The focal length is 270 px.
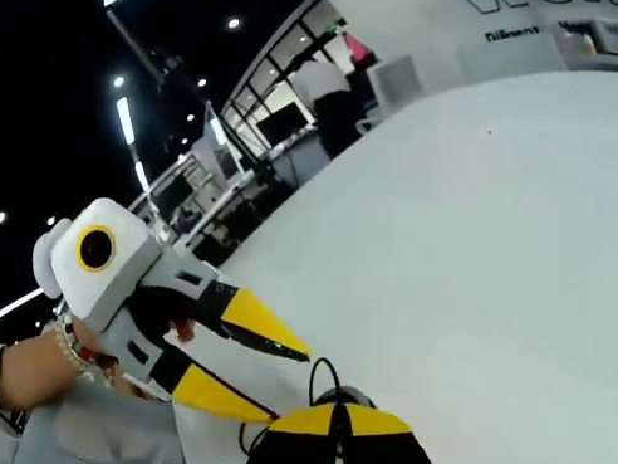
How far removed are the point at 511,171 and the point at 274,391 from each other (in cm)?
32.7

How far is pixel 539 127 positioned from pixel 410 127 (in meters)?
0.375

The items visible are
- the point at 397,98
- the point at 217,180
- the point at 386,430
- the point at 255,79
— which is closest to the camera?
the point at 386,430

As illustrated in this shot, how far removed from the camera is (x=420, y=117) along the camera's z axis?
2.159ft

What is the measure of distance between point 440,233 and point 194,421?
324 mm

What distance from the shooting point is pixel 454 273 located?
0.177 meters

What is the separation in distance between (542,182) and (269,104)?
15.529 ft

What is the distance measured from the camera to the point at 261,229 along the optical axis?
24.85 inches

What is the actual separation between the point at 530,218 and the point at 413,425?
18.5 centimetres

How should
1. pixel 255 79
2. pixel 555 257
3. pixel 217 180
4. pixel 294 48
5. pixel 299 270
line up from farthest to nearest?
pixel 217 180
pixel 255 79
pixel 294 48
pixel 299 270
pixel 555 257

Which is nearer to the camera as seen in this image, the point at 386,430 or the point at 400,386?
the point at 386,430

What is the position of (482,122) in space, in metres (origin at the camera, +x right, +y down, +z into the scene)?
(0.309, -0.219, 0.386)

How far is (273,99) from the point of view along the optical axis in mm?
4153

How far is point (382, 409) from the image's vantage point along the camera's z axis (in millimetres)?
126

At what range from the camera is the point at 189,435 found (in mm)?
201

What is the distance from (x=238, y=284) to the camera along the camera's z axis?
1.438ft

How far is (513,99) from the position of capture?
0.405 m

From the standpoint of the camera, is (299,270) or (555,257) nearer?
(555,257)

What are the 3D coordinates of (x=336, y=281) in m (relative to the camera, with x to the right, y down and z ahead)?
(0.027, 0.050, 0.266)

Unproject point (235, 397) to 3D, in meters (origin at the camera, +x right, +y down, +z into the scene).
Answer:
(-0.033, 0.068, 0.093)

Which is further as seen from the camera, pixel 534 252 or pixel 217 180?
pixel 217 180

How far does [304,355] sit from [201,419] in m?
0.209

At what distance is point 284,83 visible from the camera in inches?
147.64
